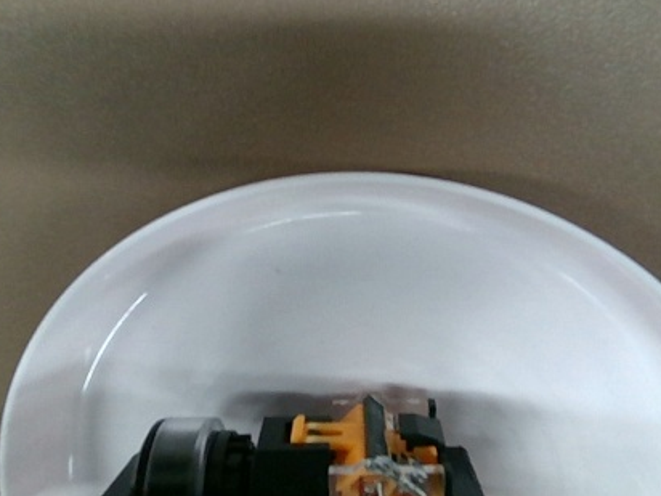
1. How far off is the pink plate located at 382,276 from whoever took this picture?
approximately 14.3cm
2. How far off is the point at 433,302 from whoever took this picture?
approximately 14.4cm
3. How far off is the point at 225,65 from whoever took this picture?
approximately 13.7cm
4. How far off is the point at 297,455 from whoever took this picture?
approximately 12.7cm
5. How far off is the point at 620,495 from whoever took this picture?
approximately 15.3cm
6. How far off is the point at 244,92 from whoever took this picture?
approximately 13.9cm
